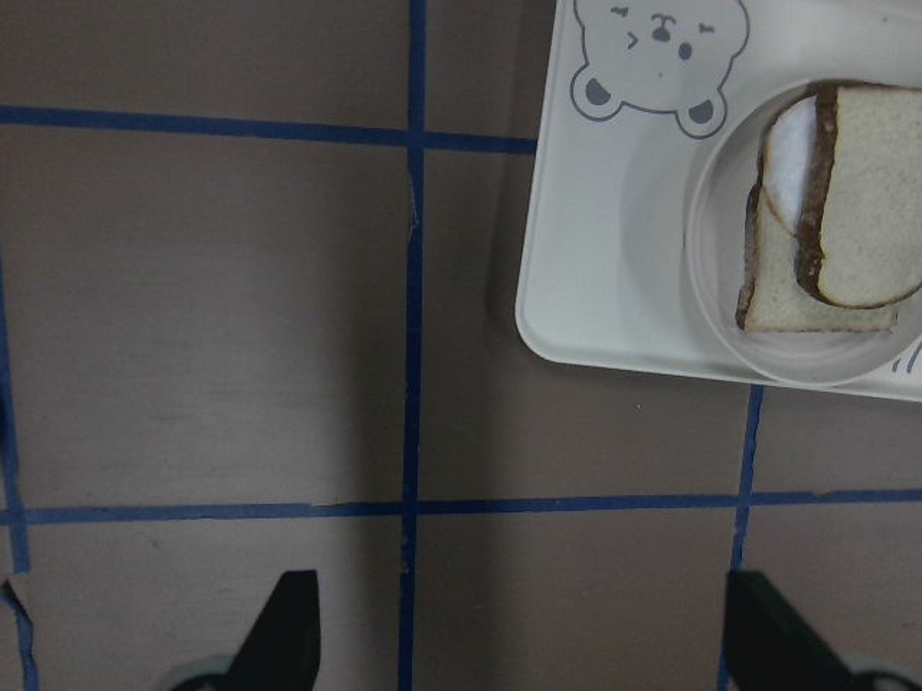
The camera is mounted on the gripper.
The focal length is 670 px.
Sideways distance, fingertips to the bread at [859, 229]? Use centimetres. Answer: I'd say 22.6 centimetres right.
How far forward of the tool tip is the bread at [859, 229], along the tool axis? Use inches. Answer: 10.3 inches more.
